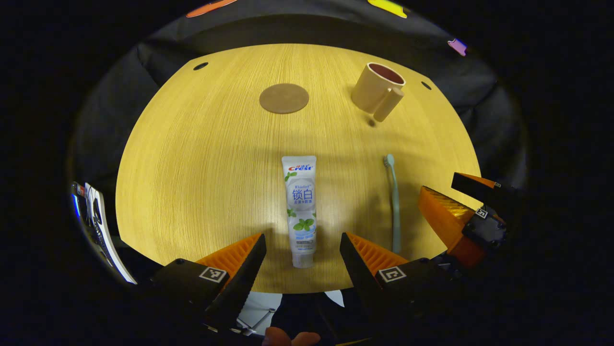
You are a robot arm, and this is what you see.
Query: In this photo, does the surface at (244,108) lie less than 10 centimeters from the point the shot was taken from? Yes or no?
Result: No
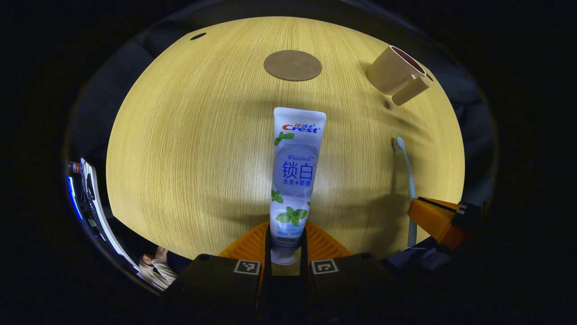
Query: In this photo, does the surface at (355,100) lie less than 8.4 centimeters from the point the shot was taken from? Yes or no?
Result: No
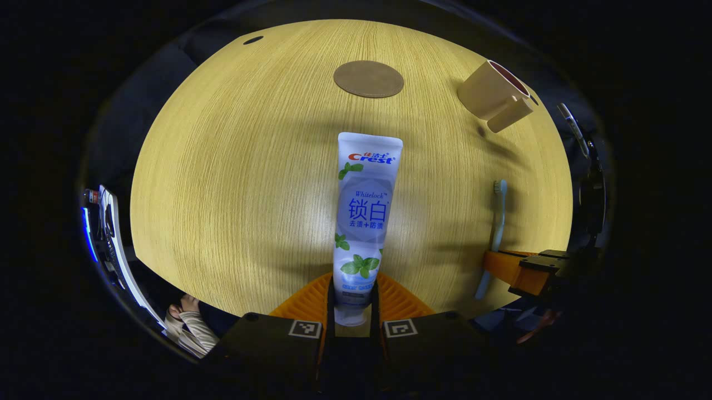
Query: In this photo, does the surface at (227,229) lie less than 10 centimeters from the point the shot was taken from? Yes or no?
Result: No
